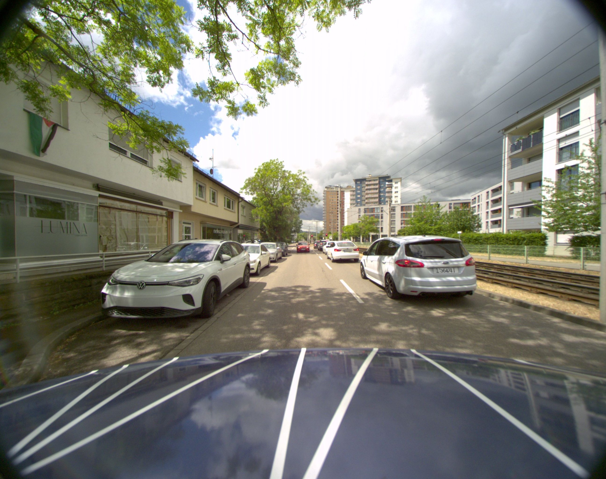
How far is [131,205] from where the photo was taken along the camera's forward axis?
9983 mm

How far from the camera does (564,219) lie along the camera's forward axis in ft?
45.6

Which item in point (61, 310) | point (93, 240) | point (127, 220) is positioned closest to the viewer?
point (61, 310)

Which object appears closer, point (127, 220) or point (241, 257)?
point (241, 257)

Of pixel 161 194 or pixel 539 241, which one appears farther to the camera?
pixel 539 241

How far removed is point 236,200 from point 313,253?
11263 millimetres

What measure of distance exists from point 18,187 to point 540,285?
1721 cm

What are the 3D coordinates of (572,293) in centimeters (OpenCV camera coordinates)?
(856, 163, 678)

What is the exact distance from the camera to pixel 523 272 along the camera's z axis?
37.0ft

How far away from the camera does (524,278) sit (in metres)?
9.55

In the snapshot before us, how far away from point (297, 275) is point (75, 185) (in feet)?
30.4

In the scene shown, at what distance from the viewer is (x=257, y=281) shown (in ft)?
29.4

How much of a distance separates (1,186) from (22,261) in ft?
7.07

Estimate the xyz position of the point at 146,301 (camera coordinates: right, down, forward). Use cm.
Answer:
(-268, 101, 360)

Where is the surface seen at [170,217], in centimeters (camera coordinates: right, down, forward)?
(-861, -155, 1371)

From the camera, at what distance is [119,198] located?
9.53 metres

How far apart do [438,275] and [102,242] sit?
11.8m

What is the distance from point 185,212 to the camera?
15.1 meters

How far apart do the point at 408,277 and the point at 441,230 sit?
29.4 meters

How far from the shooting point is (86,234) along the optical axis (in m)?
8.20

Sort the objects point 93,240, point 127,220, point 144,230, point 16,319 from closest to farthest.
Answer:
point 16,319 < point 93,240 < point 127,220 < point 144,230

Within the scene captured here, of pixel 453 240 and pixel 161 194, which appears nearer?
pixel 161 194

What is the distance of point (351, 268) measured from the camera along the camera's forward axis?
12.5 metres
